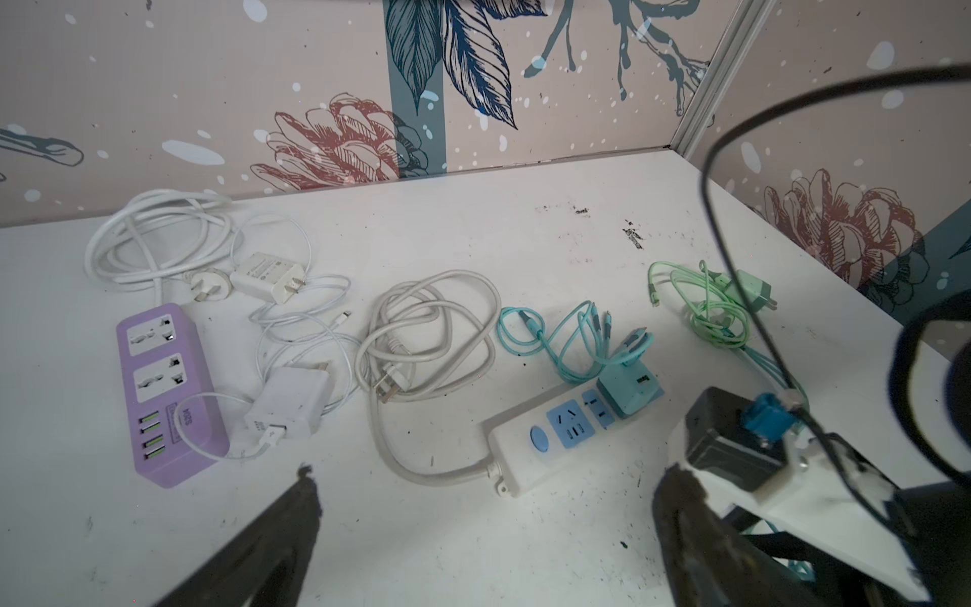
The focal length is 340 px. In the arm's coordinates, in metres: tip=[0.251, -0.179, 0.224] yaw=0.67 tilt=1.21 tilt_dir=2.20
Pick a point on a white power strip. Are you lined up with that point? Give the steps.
White power strip: pixel (534, 445)
Where the gripper would land, going straight down: (445, 580)
Offset right in the picture ≈ 0.069 m
Offset up in the picture ≈ 0.083 m
Picture right, in the arm's axes = (cos(yaw), sin(yaw)) = (cos(0.67), sin(0.67)) = (0.784, 0.621)
Picture up, in the arm's axes = (-sin(yaw), cos(yaw)) = (-0.621, 0.784)
Move = offset right × picture right + offset up × picture up = 0.069 × (0.784, 0.621) + 0.083 × (-0.621, 0.784) = (0.003, 0.108) m
Target = tip + move = (0.251, -0.179) + (0.003, 0.108) = (0.254, -0.071) m
Length of the move = √(0.003² + 0.108²) = 0.108 m
Lined up (within 0.02 m)? 0.108 ≥ 0.02, so no
